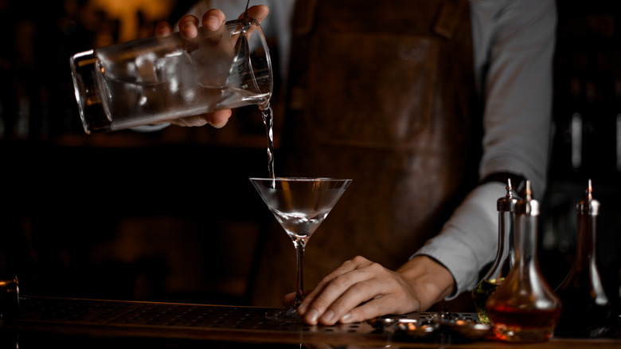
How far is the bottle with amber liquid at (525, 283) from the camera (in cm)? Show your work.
Opposite edges: (538, 201), (495, 339)
Actual span ≈ 17.5 cm
Apparent span = √((538 - 495)² + (339 - 201)²) = 145 px
Focal length ≈ 610 px
Depth = focal length · actual span / apparent span = 610 · 17.5 / 145 = 73.6 cm
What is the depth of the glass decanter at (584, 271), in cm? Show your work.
Opposite edges: (589, 179), (588, 337)
Actual span ≈ 21.2 cm
Apparent span = √((589 - 588)² + (337 - 179)²) = 158 px
Depth = focal length · actual span / apparent span = 610 · 21.2 / 158 = 81.8 cm
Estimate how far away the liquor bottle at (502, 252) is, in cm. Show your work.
Opposite edges: (515, 192), (480, 322)
Actual span ≈ 19.6 cm
Apparent span = √((515 - 480)² + (322 - 192)²) = 135 px
Depth = focal length · actual span / apparent span = 610 · 19.6 / 135 = 88.6 cm
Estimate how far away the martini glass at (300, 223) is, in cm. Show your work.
Opposite edges: (296, 177), (296, 321)
Actual span ≈ 23.3 cm
Apparent span = 321 - 177 = 144 px
Depth = focal length · actual span / apparent span = 610 · 23.3 / 144 = 98.7 cm
